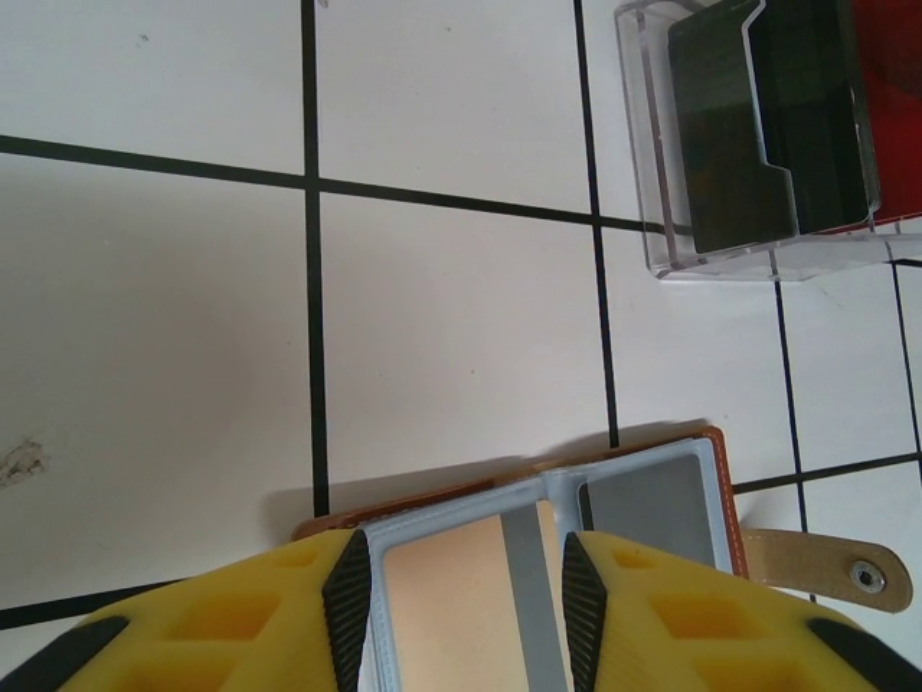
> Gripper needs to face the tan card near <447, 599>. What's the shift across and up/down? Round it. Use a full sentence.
The alignment correction needed for the tan card near <447, 599> in the end effector's frame is 0cm left and 5cm down.
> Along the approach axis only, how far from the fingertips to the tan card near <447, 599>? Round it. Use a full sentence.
The remaining forward travel before the fingers are even with the tan card near <447, 599> is 4cm.
